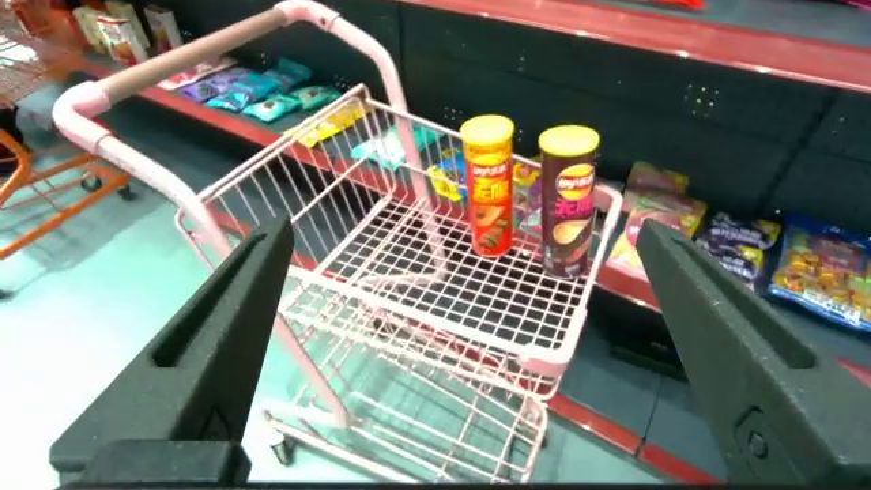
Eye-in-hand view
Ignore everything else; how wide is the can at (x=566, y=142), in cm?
6.1
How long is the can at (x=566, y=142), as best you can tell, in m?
0.208
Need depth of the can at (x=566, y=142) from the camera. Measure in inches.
20.6
